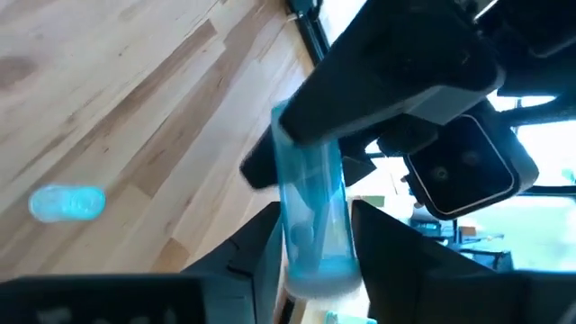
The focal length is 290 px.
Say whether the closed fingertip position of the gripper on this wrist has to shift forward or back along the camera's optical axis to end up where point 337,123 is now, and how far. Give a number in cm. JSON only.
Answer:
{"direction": "back", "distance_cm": 2.5}

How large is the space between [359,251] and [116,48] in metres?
0.303

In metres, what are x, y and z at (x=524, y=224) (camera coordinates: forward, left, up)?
(3.488, -2.782, -0.755)

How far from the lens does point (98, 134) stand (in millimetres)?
265

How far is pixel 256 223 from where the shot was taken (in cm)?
8.4

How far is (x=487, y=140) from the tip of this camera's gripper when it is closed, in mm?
91

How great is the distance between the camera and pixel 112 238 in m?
0.271

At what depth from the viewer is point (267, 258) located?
0.232 feet

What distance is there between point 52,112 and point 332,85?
0.843ft

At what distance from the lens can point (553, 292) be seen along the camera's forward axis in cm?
3.6

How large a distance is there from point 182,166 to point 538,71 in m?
0.324

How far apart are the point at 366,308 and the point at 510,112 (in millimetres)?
373

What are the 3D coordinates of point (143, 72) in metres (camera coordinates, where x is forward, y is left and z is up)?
(0.305, 0.158, 0.094)

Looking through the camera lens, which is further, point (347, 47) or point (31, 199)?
point (31, 199)

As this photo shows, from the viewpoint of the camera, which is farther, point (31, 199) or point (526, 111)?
point (31, 199)

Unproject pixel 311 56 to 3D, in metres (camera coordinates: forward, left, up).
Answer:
(0.643, -0.040, 0.233)

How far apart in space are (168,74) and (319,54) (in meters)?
0.402

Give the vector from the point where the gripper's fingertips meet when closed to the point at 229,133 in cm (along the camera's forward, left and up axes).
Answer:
(30.2, 10.2, 5.9)

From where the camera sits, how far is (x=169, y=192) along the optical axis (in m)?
0.326

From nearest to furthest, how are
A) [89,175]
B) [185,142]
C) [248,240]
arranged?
[248,240] → [89,175] → [185,142]

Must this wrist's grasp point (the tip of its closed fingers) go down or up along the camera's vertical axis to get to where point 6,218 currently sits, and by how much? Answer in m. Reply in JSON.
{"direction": "down", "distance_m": 0.022}

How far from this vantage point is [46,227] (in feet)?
0.749

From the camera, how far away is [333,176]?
3.89 inches

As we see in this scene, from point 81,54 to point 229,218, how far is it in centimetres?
25.0

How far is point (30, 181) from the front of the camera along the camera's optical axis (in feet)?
0.725

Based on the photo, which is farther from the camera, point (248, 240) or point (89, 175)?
point (89, 175)

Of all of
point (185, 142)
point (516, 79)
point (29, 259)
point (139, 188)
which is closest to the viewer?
point (516, 79)
